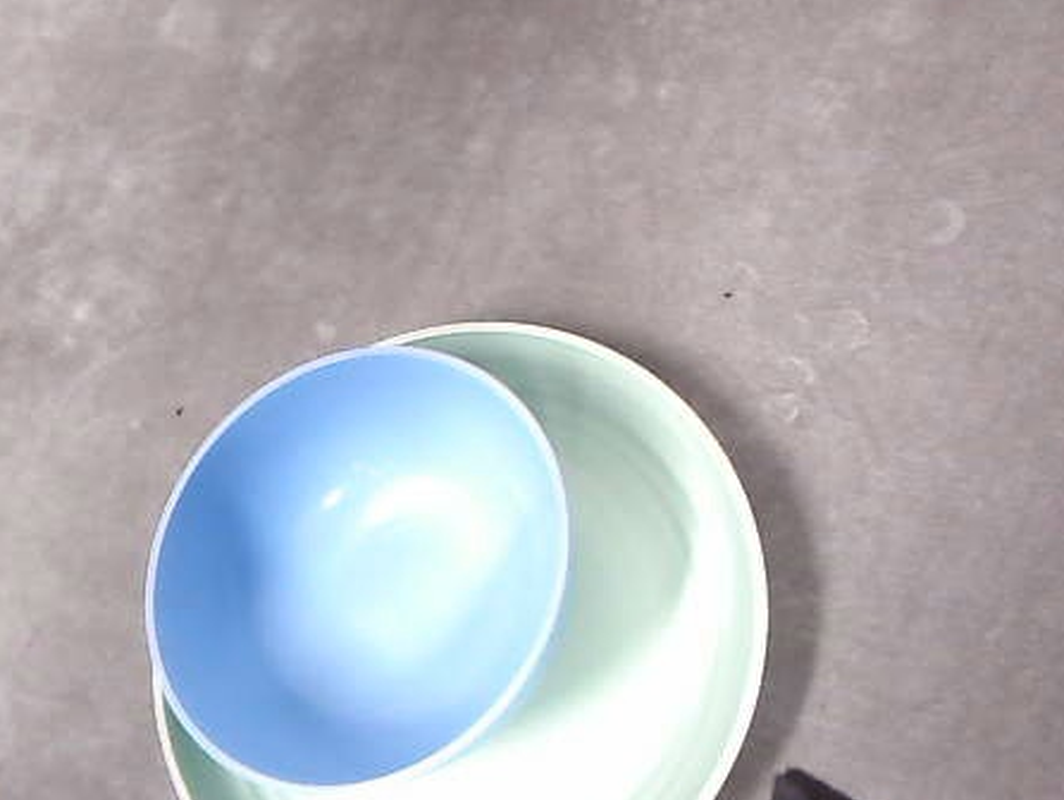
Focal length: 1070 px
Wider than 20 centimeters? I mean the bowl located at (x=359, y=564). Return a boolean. false
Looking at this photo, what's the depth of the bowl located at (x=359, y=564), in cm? 37.3 centimeters
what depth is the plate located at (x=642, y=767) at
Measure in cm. 31.3 centimeters
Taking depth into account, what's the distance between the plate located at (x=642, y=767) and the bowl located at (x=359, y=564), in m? 0.118 meters
